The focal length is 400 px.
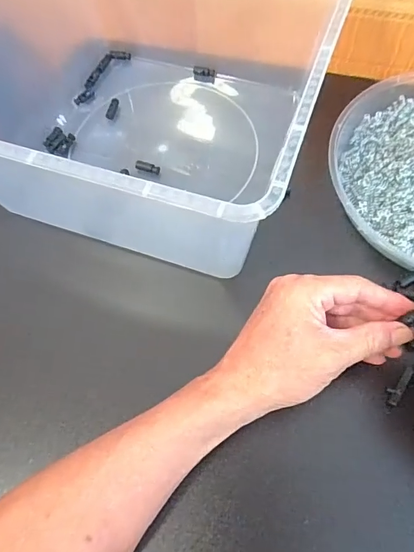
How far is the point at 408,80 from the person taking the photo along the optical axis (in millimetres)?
407

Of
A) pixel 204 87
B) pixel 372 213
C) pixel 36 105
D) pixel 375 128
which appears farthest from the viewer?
pixel 36 105

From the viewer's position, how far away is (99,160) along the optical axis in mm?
417

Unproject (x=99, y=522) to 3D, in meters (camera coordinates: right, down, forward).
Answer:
(-0.063, 0.143, 0.235)

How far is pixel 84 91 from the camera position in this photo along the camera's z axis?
46.6 cm

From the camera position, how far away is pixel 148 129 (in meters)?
0.438

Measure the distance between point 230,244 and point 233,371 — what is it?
13.2cm

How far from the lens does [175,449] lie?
25.1cm

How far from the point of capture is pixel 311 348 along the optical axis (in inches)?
9.92

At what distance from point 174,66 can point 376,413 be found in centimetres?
43.0

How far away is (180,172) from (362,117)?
0.194 meters

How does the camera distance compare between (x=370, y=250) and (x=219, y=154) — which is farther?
(x=219, y=154)

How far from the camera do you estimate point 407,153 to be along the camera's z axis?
0.377 metres

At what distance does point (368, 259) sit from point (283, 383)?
168 millimetres

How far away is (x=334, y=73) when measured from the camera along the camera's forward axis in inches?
17.92

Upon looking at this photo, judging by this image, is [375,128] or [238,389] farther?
[375,128]

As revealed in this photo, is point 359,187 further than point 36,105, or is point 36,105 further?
point 36,105

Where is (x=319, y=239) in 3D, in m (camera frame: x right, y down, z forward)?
(0.105, -0.034, 0.376)

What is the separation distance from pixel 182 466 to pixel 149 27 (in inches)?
18.91

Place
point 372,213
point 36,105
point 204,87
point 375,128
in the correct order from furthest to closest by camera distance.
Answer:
1. point 36,105
2. point 204,87
3. point 375,128
4. point 372,213

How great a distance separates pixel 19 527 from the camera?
228mm

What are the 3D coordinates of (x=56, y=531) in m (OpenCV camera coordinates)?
(-0.085, 0.145, 0.228)

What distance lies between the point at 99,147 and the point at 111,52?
0.484 feet
